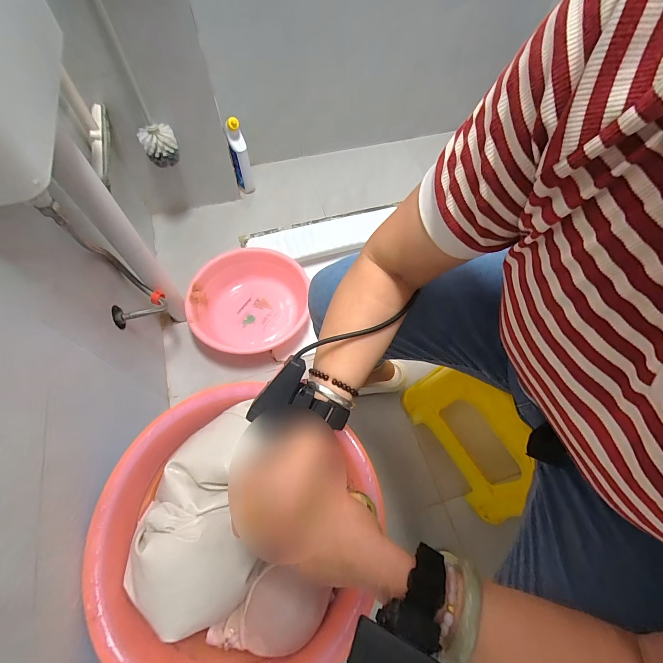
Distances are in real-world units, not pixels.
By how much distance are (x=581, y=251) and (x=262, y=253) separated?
0.774 m

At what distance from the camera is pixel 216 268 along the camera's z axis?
85.1 centimetres

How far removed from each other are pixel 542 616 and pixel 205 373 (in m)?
0.748

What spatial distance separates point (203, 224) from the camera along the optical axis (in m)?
1.021

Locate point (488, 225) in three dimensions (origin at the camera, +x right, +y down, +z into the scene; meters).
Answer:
(0.107, -0.072, 0.222)

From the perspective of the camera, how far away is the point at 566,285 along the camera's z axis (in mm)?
191

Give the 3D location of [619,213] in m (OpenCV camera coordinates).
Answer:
(0.141, -0.058, 0.160)

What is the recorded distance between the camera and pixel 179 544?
0.373 m

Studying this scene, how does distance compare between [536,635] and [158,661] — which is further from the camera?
[158,661]

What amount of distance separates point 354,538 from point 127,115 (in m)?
0.965

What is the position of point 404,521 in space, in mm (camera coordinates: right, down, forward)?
(158, 409, 705)

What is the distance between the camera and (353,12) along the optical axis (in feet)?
2.711

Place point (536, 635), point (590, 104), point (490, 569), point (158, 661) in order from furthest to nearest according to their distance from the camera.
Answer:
point (490, 569)
point (158, 661)
point (536, 635)
point (590, 104)

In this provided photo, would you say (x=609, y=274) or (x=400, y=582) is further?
(x=400, y=582)

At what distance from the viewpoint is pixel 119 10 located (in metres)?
0.757

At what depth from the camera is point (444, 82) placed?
1.033 meters

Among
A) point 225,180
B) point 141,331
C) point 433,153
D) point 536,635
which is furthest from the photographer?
point 433,153

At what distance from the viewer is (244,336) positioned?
33.85 inches

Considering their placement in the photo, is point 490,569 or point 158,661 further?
point 490,569

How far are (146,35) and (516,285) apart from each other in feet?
3.599

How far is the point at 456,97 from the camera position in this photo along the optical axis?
1.103m

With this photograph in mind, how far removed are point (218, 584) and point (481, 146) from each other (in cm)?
49.9

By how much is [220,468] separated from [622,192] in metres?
0.452
